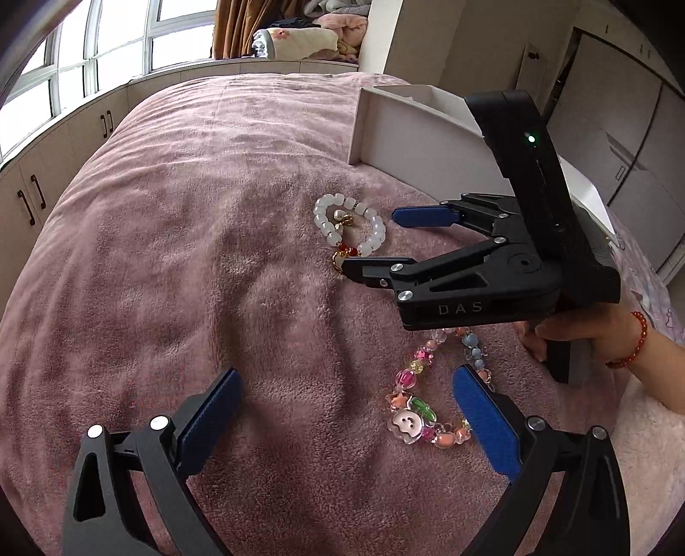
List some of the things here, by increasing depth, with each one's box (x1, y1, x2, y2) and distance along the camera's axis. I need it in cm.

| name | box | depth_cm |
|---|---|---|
| colorful beaded bracelet | [385, 327, 494, 449] | 12.4 |
| pink blanket | [0, 74, 621, 556] | 15.4 |
| white bead bracelet | [313, 193, 385, 257] | 18.9 |
| white box | [348, 85, 615, 241] | 21.4 |

